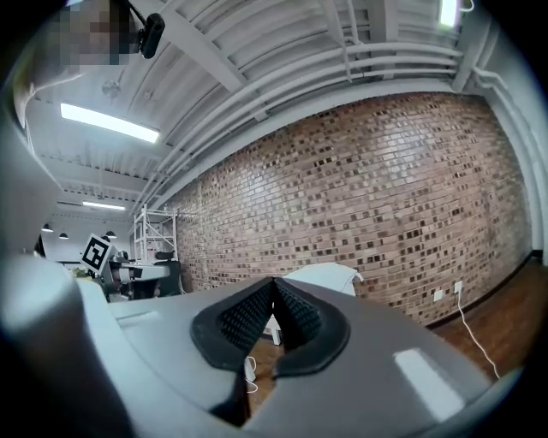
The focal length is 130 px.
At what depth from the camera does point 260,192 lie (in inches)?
53.47

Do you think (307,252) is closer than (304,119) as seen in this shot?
Yes

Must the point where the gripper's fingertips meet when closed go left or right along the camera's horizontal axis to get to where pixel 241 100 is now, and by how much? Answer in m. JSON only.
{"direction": "left", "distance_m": 0.369}

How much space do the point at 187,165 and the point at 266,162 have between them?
5.576 ft

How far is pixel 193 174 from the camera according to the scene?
205.2 cm

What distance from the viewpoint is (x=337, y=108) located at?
1.051m

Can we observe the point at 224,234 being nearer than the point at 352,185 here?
No

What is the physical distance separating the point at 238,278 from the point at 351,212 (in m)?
1.355

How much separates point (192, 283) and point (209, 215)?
124.6 cm

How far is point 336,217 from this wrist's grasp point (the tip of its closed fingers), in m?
1.033

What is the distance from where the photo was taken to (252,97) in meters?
1.144

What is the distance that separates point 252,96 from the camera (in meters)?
1.134

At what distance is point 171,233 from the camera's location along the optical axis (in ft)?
7.451

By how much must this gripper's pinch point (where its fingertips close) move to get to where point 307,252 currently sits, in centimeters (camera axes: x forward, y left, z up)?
(97.6, -29.2, -27.7)

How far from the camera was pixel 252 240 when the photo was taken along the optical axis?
1.347m

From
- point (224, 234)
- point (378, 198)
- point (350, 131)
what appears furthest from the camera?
point (224, 234)

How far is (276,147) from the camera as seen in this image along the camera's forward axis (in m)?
1.324

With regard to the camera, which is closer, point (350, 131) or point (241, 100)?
point (350, 131)

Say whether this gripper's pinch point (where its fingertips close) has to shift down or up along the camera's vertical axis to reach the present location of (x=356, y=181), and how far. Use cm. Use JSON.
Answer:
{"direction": "up", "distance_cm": 32.6}

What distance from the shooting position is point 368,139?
91.4cm

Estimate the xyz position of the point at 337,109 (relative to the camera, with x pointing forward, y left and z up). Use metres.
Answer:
(1.050, -0.655, 1.104)

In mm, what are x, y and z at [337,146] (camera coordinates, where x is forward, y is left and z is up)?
(1040, -575, 624)

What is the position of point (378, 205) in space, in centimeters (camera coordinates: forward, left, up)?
(85.9, -81.6, 7.1)

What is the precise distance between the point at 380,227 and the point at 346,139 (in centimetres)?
83.4

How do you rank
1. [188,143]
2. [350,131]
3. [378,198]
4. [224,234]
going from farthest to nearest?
1. [188,143]
2. [224,234]
3. [350,131]
4. [378,198]

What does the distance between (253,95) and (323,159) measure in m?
1.064

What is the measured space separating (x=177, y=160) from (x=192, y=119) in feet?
2.203
